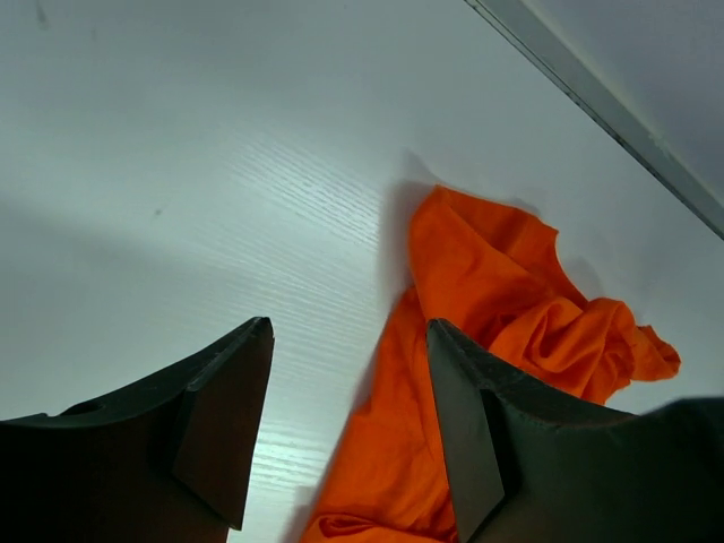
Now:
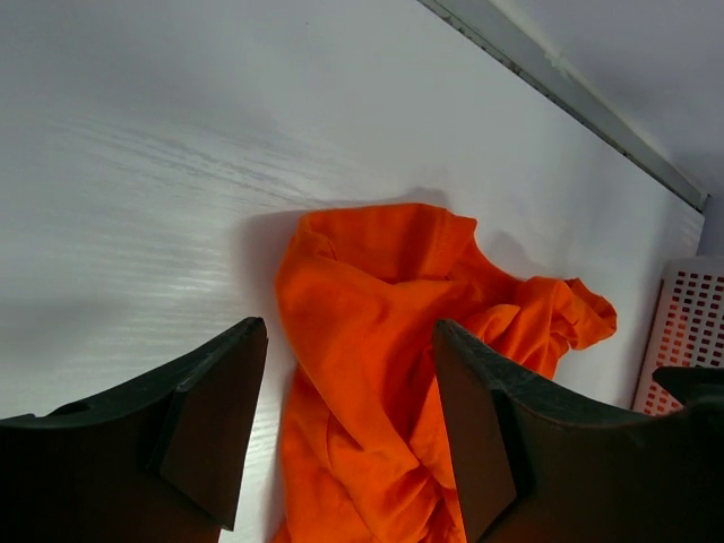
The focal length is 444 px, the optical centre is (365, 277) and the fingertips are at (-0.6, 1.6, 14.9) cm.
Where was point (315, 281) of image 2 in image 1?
[436, 222]
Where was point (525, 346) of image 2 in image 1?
[580, 345]
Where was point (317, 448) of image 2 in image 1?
[406, 349]
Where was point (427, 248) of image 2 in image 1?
[515, 239]
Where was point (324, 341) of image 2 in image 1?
[432, 264]
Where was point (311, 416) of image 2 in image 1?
[408, 323]
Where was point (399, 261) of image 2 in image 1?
[494, 243]
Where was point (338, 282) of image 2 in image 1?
[451, 228]
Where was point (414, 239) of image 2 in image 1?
[508, 231]
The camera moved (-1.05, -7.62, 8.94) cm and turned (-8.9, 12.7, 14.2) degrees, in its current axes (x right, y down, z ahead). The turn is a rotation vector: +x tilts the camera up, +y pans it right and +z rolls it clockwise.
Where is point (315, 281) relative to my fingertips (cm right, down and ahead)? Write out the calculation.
Same point in image 1: (436, 222)
Lens distortion: small
Without the rotation = (436, 222) rotated by (8.9, -12.7, -14.2) degrees = (314, 147)
Shift in y = 147 - 281 = -134 px
Pixels from centre = 147 - 277 = -130 px
Depth = (focal length * move down - pixels from centre * move ahead) / shift = (444 * (-7.62) - (-130) * 8.94) / (-134) = (-3383.28 - (-1162.2)) / (-134) = -2221.08 / (-134) = 16.6 cm
Right of the camera = (x - centre x) * depth / focal length = (315 - 365) * 16.6 / 444 = -1.9 cm
Down from the camera = (y - centre y) * depth / focal length = (281 - 277) * 16.6 / 444 = 0.1 cm
From the fingertips = (right, down, depth) - fingertips = (-1.9, 0.1, 16.6) - (-0.6, 1.6, 14.9) = (-1.3, -1.5, 1.7) cm
Between the fingers? no
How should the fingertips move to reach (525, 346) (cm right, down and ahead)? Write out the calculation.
Same point in image 1: (580, 345)
Lens distortion: small
Without the rotation = (580, 345) rotated by (8.9, -12.7, -14.2) degrees = (470, 235)
Shift in y = 235 - 346 = -111 px
Pixels from centre = 235 - 277 = -42 px
Depth = (focal length * move down - pixels from centre * move ahead) / shift = (444 * (-7.62) - (-42) * 8.94) / (-111) = (-3383.28 - (-375.48)) / (-111) = -3007.8 / (-111) = 27.1 cm
Right of the camera = (x - centre x) * depth / focal length = (525 - 365) * 27.1 / 444 = 9.8 cm
Down from the camera = (y - centre y) * depth / focal length = (346 - 277) * 27.1 / 444 = 4.2 cm
From the fingertips = (right, down, depth) - fingertips = (9.8, 4.2, 27.1) - (-0.6, 1.6, 14.9) = (10.4, 2.6, 12.2) cm
Between the fingers? no
